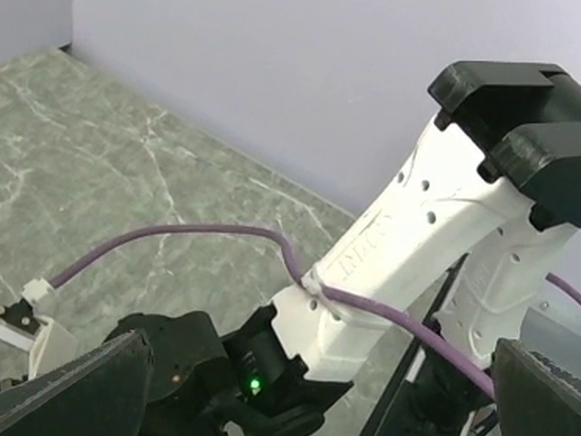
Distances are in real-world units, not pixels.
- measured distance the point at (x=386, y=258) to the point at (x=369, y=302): 1 inch
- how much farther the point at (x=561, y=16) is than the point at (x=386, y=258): 12 inches
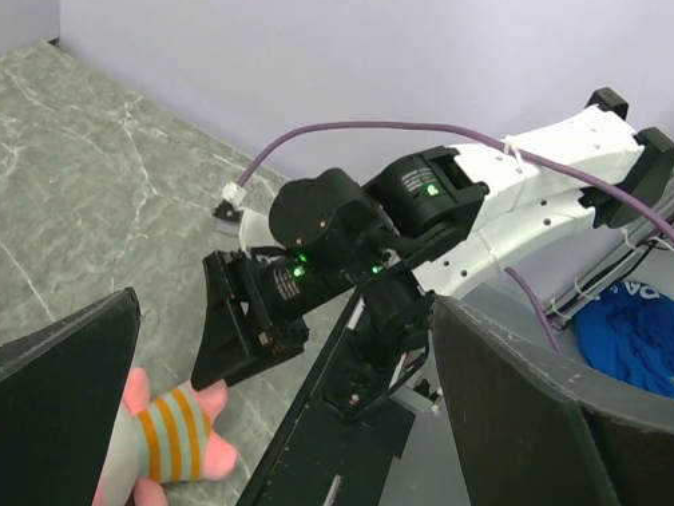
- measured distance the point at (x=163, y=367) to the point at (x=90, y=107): 19 inches
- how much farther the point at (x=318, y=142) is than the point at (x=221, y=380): 15 inches
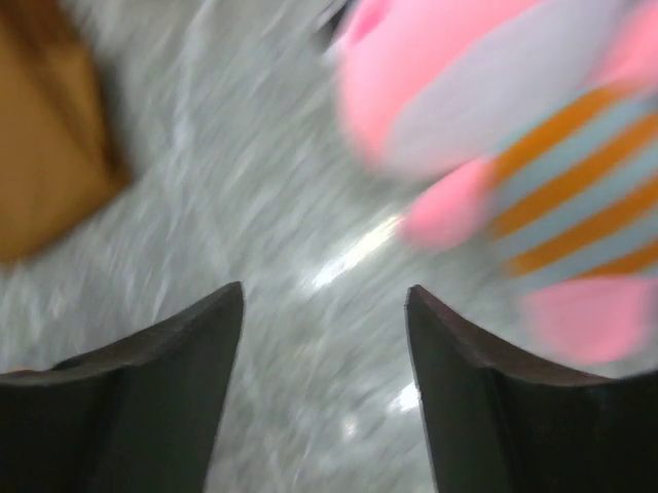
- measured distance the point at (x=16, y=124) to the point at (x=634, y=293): 16 inches
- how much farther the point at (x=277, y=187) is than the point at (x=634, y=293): 5 inches
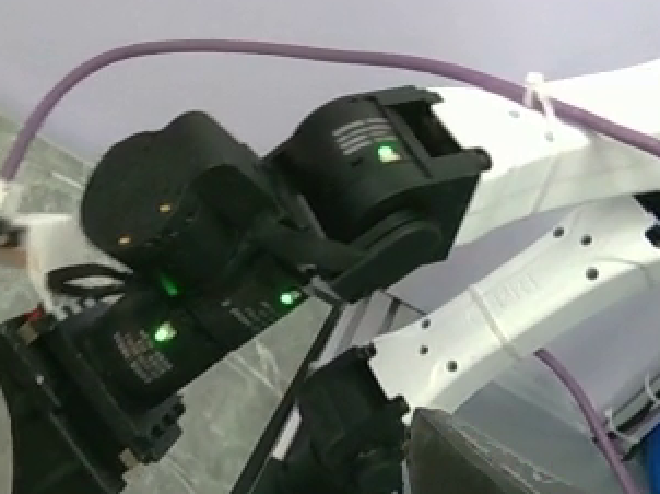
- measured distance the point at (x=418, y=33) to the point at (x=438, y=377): 13 inches
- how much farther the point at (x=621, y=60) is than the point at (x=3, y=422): 5 inches
